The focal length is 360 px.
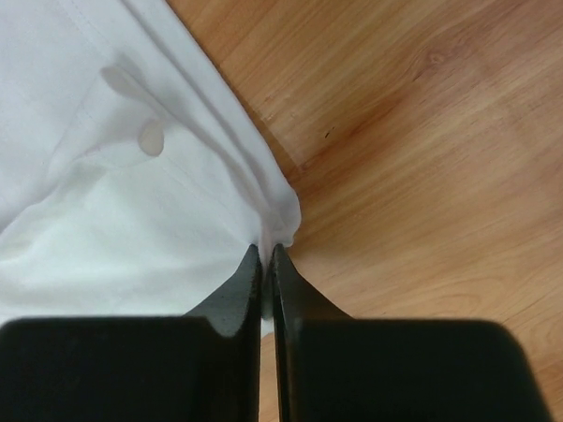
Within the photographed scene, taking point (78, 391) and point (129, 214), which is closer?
point (78, 391)

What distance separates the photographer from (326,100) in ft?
0.40

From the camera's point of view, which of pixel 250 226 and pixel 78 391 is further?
pixel 250 226

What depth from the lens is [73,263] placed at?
175 mm

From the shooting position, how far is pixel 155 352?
3.2 centimetres

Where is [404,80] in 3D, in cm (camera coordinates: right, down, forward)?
(3.8, -4.1, 11.3)

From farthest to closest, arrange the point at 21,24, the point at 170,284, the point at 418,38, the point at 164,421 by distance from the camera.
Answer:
the point at 170,284, the point at 21,24, the point at 418,38, the point at 164,421

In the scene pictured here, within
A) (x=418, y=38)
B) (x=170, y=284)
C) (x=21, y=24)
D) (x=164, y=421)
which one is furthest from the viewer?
(x=170, y=284)

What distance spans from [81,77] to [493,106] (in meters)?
0.15

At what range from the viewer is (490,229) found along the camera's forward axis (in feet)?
0.42

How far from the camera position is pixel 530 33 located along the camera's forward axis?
0.10 m

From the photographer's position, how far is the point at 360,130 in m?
0.12

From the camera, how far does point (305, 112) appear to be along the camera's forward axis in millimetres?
124

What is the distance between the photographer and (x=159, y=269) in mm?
167

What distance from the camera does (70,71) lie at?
0.14m

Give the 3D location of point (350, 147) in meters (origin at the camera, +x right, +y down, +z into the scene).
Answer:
(0.024, -0.022, 0.126)

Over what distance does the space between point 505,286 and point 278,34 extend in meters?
0.12

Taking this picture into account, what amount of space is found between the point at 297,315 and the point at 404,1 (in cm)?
9.3

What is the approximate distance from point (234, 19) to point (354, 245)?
0.300 ft

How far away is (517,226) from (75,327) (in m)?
0.14

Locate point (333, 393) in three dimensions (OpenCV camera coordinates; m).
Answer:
(0.004, 0.016, 0.031)

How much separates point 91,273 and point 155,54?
11.2 cm

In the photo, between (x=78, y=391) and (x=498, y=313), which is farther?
(x=498, y=313)
